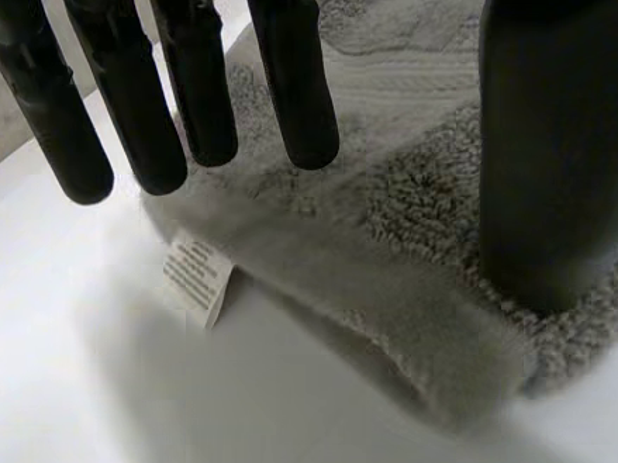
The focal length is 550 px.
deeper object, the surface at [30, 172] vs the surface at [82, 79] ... The surface at [82, 79].
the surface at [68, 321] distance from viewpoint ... 10.2 inches.
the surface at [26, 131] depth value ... 21.7 inches.
